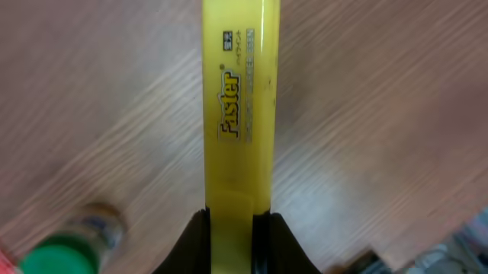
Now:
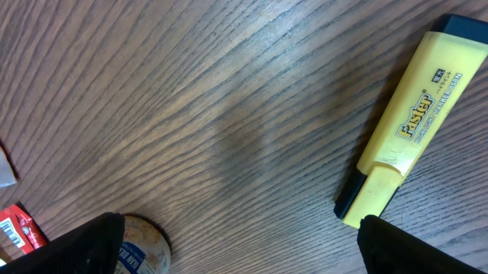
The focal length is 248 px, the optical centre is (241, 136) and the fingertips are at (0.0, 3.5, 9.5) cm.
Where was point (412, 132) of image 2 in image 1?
[236, 128]
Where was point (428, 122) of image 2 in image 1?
[248, 109]
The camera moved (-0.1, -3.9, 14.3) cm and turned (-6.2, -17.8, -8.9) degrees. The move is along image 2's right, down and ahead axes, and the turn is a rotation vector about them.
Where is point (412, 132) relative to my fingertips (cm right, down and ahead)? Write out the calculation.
Match in image 1: (236, 128)
Lens distortion: small
Corrected for the turn = (236, 128) rotated by (6.2, 17.8, 8.9) degrees = (319, 105)
Disparity in x = 319 − 412 = -93 px
Pixels from centre = 319 − 241 = 78 px
Depth = (focal length × move right − pixels from centre × move ahead) / disparity = (248 × (-0.1) − 78 × 14.3) / (-93) = (-24.8 − 1115.4) / (-93) = -1140.2 / (-93) = 12.3 cm
Right of the camera = (x − centre x) × depth / focal length = (412 − 241) × 12.3 / 248 = 8.5 cm
Down from the camera = (y − centre y) × depth / focal length = (132 − 136) × 12.3 / 248 = -0.2 cm
From the fingertips = (right, down, depth) − fingertips = (8.5, -0.2, 12.3) − (0.0, 3.5, 9.5) = (8.5, -3.7, 2.8) cm
Between the fingers? no
